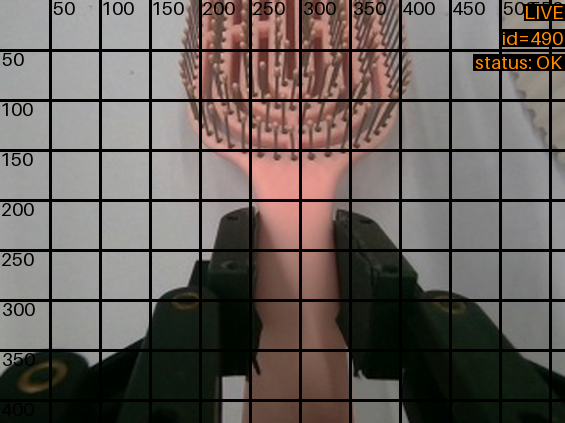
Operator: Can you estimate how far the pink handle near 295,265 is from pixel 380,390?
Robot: About 69 millimetres.
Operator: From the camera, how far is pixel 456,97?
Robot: About 149 millimetres.
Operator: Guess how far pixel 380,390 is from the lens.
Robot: About 128 millimetres.
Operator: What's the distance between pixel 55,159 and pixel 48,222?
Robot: About 25 millimetres.
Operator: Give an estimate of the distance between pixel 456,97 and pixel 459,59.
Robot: About 16 millimetres.
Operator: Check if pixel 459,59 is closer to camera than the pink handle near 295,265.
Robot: Nope.
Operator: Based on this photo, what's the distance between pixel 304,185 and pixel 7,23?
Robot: About 150 millimetres.
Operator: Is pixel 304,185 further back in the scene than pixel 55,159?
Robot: Nope.
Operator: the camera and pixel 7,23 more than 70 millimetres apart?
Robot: Yep.
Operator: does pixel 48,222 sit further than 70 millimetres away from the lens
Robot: Yep.
